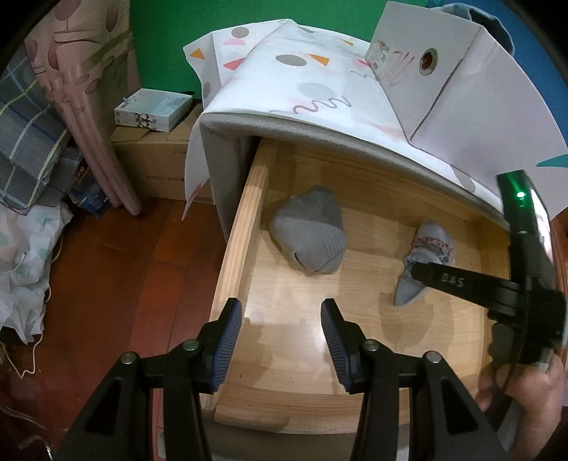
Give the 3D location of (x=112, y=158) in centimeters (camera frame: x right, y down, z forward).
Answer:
(-35.3, -17.9, 33.3)

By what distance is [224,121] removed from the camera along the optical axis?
11.5 centimetres

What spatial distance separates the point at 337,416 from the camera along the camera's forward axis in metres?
0.115

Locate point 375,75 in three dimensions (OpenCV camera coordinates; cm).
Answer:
(10.9, -19.2, 17.8)

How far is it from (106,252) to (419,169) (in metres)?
0.723

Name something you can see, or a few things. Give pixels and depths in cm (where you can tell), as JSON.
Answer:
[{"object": "patterned cabinet cover", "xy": [301, 81], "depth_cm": 13.9}, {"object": "crumpled light blue underwear", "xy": [429, 248], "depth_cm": 22.0}, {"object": "wooden drawer", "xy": [244, 227], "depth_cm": 15.6}, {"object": "folded grey garment", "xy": [310, 235], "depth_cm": 19.9}, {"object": "white carton", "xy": [443, 71]}, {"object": "pink curtain", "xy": [89, 117]}]

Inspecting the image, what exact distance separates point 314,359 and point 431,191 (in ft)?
0.918

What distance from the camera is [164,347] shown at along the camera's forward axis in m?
0.440

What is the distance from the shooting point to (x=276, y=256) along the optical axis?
0.226m

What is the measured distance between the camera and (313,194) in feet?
0.732

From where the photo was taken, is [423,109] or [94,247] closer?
[423,109]

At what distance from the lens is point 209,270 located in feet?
1.738

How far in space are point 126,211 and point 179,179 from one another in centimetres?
23.8

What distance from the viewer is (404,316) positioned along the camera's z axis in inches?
8.61

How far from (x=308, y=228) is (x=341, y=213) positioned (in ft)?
0.249

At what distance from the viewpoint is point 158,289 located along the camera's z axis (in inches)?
19.32

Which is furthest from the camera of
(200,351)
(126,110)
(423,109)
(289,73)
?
(126,110)

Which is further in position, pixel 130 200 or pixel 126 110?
pixel 130 200
